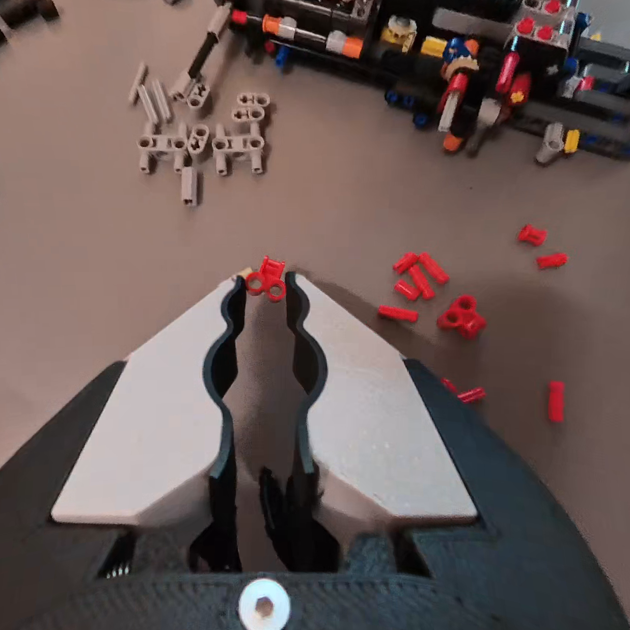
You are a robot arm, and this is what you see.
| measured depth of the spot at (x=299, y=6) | 7.2 inches |
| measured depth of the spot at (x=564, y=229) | 7.6 inches |
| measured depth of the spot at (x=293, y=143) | 7.7 inches |
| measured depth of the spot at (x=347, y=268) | 7.1 inches |
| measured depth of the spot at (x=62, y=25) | 8.0 inches |
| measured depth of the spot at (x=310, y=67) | 8.2 inches |
